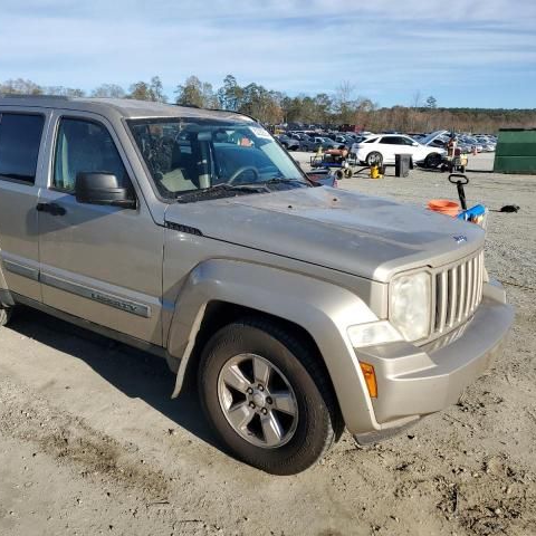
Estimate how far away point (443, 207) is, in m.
5.56
